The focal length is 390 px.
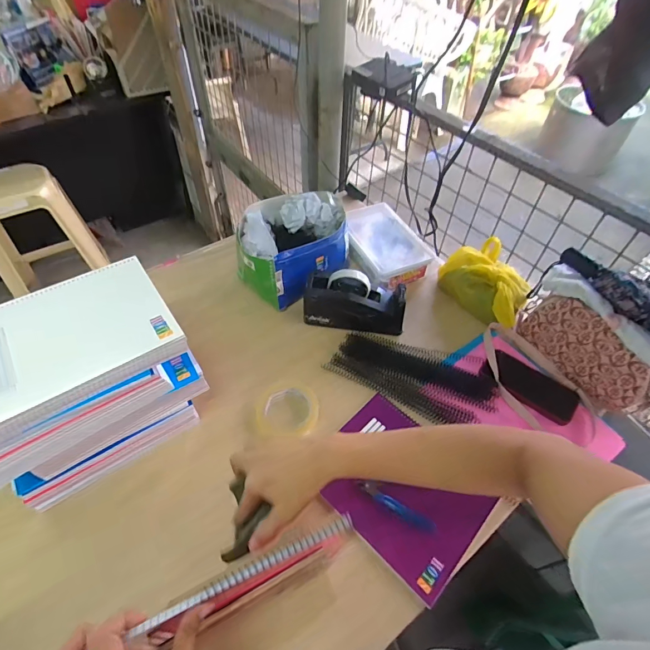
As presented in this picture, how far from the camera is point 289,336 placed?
0.791 meters

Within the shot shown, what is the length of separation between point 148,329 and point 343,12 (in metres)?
0.797

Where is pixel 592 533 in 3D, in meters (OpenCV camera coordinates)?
(0.161, 0.125, 0.232)

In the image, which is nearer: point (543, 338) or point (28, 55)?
point (543, 338)

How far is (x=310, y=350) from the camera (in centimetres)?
77.0

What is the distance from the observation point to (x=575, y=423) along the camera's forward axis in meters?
0.695

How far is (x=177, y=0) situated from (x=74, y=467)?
1.838 m

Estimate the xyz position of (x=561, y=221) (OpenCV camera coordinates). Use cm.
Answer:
(43.9, -19.1, 71.7)

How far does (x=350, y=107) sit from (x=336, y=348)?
0.661m

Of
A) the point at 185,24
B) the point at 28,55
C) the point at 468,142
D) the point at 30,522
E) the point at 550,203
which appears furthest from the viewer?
the point at 28,55

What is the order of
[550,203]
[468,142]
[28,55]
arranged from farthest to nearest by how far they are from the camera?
[28,55] > [468,142] > [550,203]

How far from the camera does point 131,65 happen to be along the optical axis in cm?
185.4

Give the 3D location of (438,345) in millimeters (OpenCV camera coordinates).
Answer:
(251, 45, 853)

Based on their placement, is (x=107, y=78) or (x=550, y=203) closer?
(x=550, y=203)

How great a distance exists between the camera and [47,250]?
86.43 inches

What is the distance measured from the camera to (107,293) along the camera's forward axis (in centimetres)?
58.6

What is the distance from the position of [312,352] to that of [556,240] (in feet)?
1.681

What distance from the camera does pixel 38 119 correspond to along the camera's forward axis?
1.805m

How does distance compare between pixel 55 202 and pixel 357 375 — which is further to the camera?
pixel 55 202

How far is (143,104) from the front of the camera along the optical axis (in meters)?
2.193

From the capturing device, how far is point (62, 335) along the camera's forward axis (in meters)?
0.537

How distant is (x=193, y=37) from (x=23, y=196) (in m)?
0.989

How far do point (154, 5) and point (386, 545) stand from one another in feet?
6.930
